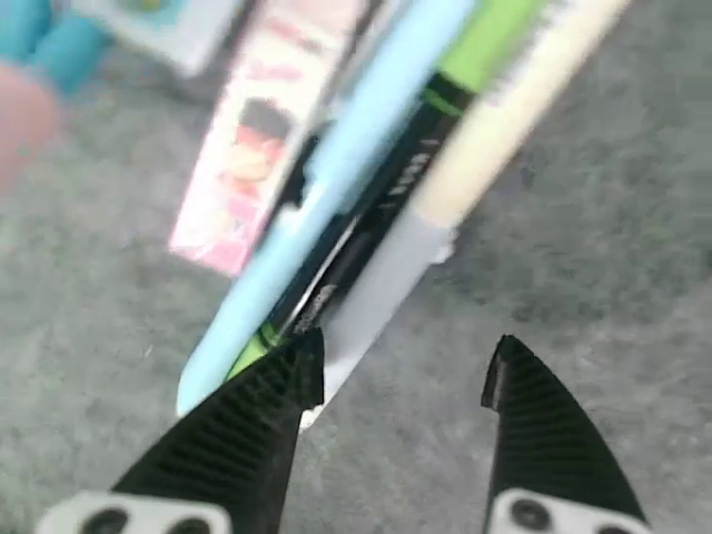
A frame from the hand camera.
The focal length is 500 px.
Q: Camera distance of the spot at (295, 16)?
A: It's about 3.4in away.
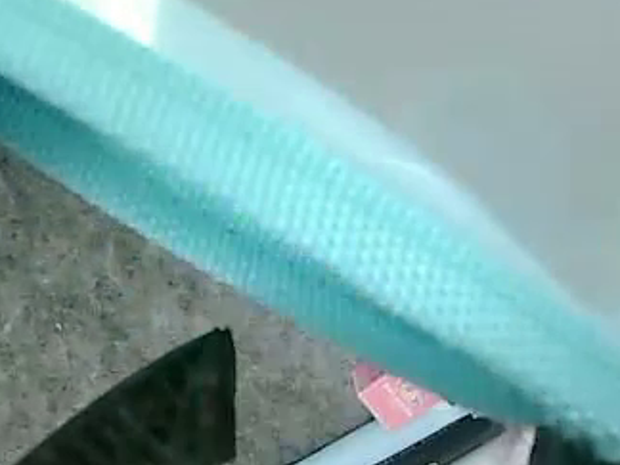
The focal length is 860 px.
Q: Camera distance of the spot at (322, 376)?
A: It's about 9.6in away.
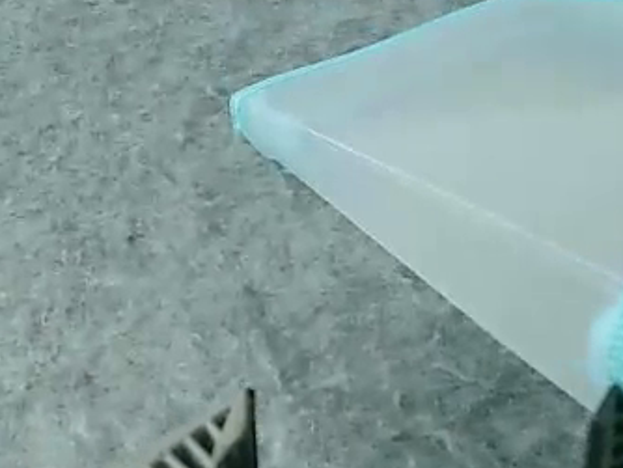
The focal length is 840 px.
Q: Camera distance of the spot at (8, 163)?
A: It's about 12.8in away.
